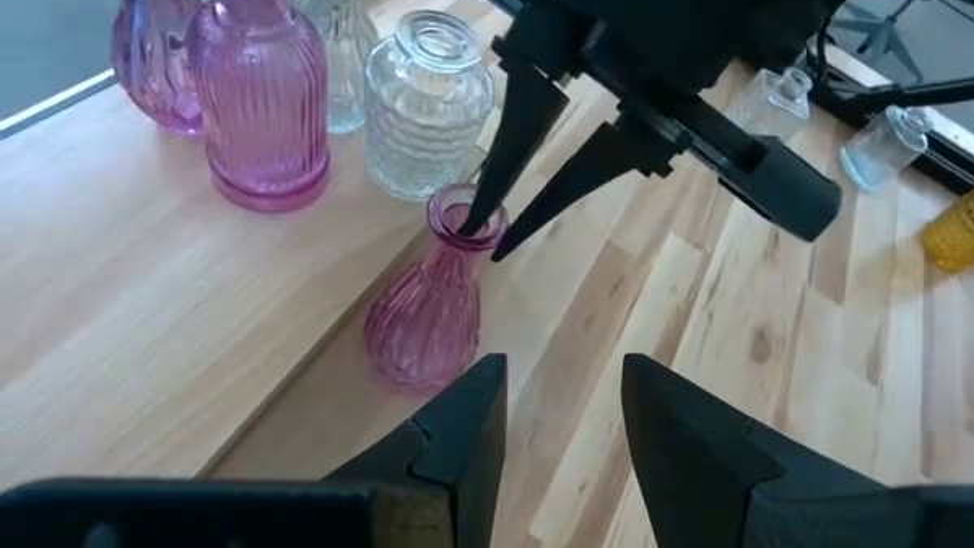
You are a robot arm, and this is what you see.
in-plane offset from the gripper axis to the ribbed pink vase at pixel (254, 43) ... 12.8 centimetres to the left, 7.7 centimetres up
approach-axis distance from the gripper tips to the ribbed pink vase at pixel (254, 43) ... 15.4 centimetres
